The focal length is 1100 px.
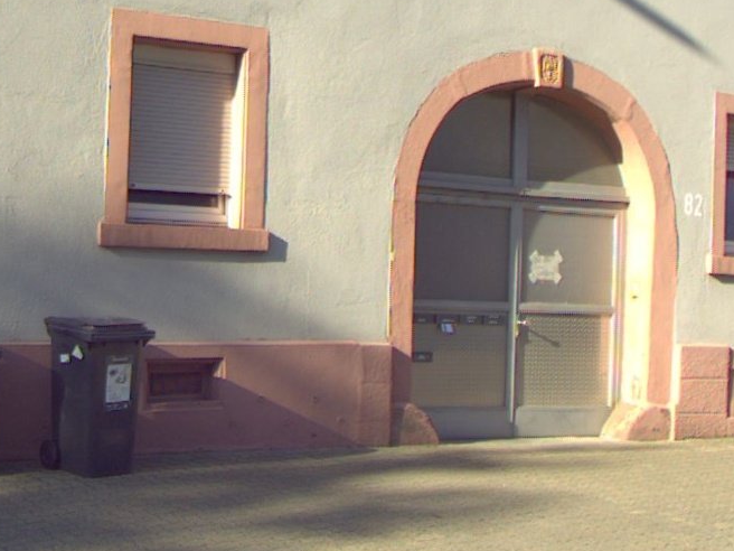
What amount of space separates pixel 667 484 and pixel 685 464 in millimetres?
1050

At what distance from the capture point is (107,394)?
7.57m

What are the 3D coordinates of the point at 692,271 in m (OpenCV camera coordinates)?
(3.10, -0.04, 11.89)

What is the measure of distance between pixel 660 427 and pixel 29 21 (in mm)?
6963

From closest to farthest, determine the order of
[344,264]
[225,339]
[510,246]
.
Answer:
[225,339], [344,264], [510,246]

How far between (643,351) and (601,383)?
496 mm

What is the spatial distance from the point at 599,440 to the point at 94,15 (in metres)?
5.40

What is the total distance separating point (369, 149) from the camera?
9.67m

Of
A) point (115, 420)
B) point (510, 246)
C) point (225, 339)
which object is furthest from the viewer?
point (510, 246)

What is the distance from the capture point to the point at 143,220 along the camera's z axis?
27.5 feet

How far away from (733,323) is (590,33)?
329cm

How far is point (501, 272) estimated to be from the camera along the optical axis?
10.9m

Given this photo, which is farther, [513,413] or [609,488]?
[513,413]

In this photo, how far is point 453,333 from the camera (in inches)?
417

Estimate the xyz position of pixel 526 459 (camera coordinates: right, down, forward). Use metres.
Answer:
(1.13, 1.33, 8.73)

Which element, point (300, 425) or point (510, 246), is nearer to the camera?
point (300, 425)

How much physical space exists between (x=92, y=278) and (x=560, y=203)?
5044 millimetres

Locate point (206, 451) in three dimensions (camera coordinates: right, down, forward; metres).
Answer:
(-1.18, 1.25, 8.07)

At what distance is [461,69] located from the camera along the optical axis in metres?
10.2

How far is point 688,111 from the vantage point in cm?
1182

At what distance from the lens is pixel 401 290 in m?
9.91

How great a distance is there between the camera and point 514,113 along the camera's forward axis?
10.9 m

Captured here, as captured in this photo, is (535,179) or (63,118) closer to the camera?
(63,118)
